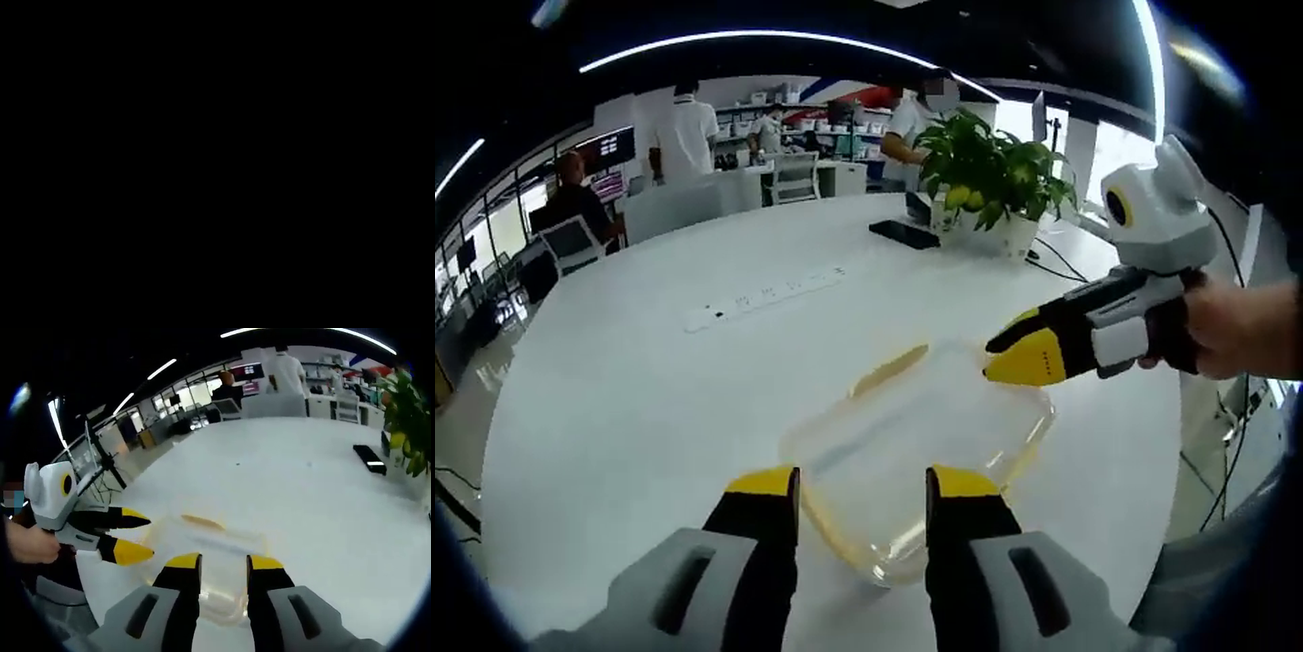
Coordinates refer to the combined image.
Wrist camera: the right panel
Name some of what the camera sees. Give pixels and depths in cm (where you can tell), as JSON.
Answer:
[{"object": "clear plastic container", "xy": [910, 454]}, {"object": "white table", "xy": [612, 410]}, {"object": "yellow latch", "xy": [890, 369]}, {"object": "potted plant", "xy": [984, 170], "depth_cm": 46.8}, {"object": "white power strip", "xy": [768, 289], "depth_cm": 41.2}]

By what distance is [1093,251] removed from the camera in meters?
0.84

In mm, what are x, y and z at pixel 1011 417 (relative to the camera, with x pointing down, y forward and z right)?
(79, 247, 144)

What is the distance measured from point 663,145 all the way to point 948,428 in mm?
2505

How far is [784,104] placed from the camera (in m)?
3.96

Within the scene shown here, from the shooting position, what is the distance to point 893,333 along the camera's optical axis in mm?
342

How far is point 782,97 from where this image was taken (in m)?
3.87

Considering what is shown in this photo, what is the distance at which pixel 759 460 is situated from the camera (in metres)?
0.20

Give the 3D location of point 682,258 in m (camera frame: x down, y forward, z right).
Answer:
(-0.170, 0.518, -0.395)

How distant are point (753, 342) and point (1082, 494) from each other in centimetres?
38.0

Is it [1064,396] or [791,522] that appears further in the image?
[1064,396]

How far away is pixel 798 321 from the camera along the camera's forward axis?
35.3 cm

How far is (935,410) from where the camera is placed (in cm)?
25.6

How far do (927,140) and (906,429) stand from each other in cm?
58.5

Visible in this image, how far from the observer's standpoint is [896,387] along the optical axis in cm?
27.5

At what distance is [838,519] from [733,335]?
24.2 centimetres

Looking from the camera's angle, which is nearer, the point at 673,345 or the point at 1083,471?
the point at 1083,471

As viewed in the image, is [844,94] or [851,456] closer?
[851,456]
